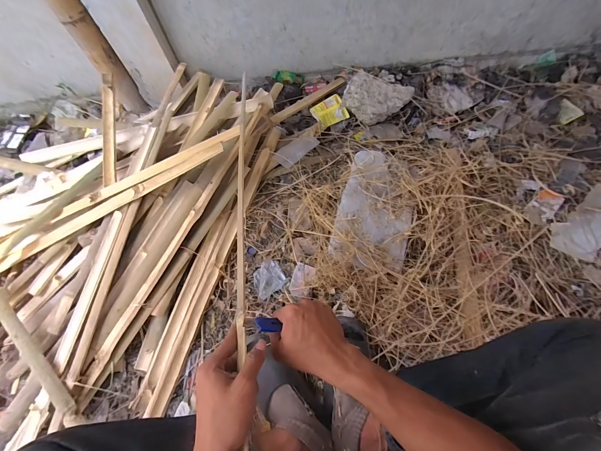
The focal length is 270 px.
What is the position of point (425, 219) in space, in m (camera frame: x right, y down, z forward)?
(0.324, -0.017, 0.709)

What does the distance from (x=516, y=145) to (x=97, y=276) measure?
1.310 m

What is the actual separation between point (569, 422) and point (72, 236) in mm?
1102

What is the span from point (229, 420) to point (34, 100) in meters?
1.517

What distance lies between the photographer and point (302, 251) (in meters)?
0.785

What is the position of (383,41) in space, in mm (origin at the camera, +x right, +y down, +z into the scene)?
(297, -654, 974)

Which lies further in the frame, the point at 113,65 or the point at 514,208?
the point at 113,65

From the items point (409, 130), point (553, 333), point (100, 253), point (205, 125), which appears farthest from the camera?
point (409, 130)

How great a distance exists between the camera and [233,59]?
1.021 meters

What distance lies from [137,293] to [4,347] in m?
0.388

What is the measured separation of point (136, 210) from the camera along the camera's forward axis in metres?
0.760

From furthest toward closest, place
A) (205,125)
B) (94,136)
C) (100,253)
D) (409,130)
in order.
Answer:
(94,136) > (409,130) > (205,125) > (100,253)

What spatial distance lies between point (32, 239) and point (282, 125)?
847 millimetres

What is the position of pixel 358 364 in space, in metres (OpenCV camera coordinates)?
(0.076, 0.180, 0.356)

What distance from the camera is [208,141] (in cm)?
74.3

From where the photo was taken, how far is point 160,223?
77.2cm

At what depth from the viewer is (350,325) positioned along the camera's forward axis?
677 millimetres

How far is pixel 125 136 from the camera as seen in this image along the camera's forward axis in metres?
0.924

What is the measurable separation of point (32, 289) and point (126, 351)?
1.067ft

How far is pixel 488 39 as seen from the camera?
96.6cm

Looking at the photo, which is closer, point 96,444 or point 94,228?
point 96,444

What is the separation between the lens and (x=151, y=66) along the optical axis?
0.978 meters

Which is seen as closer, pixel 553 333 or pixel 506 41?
pixel 553 333
